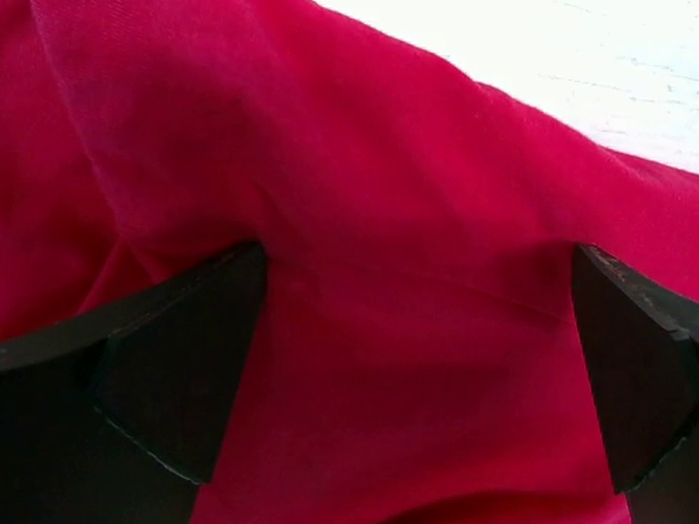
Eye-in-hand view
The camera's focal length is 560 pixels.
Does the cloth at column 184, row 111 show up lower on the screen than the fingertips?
no
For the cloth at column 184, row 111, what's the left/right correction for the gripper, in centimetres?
left: 4.8cm
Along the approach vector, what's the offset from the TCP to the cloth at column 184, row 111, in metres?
0.007m
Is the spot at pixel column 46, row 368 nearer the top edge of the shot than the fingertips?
no
